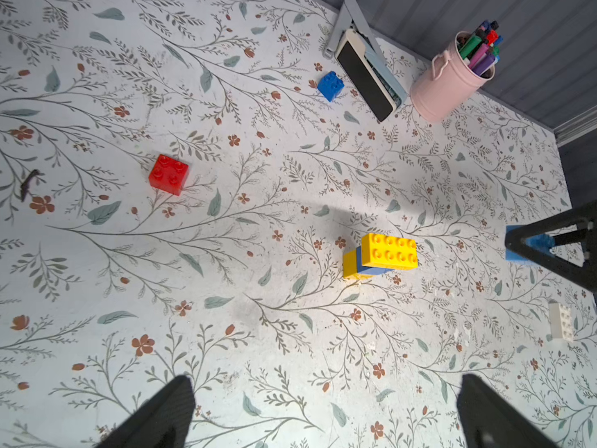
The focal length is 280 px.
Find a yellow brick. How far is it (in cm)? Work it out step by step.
Pixel: (388, 251)
Edges: (388, 267), (391, 236)
Apparent size = √((391 − 388)² + (267 − 236)²) = 31 px
Physical size ≈ 3.3 cm
Depth = focal length × physical size / apparent size = 280 × 3.3 / 31 = 29.8 cm
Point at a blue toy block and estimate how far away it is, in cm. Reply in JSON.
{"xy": [330, 84], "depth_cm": 44.9}
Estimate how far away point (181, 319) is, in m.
0.294
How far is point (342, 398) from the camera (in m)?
0.339
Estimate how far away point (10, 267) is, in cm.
25.1
